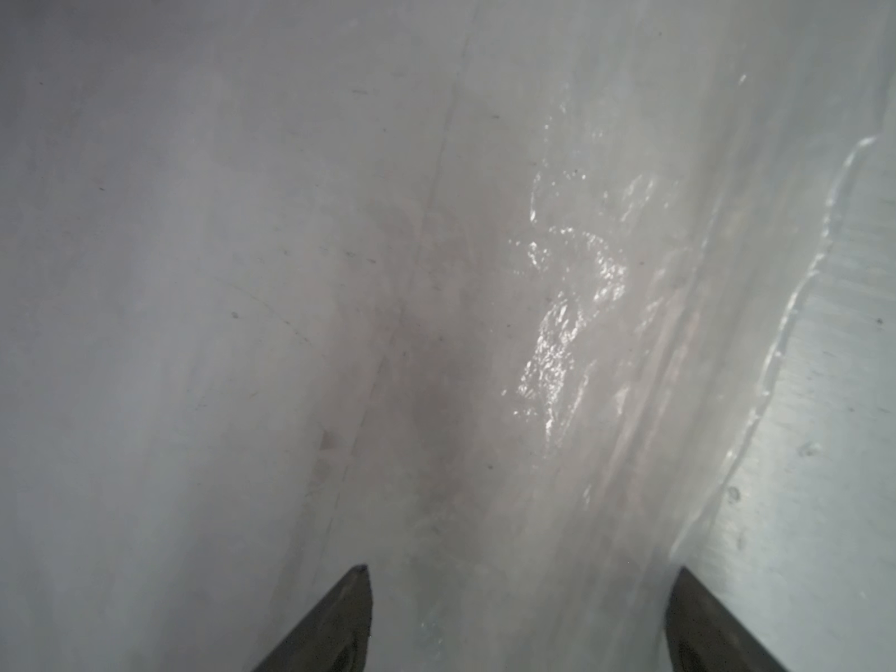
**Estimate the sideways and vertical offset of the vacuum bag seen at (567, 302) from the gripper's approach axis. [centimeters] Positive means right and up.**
[2.4, 5.0]

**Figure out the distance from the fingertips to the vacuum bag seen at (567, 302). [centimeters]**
6.8

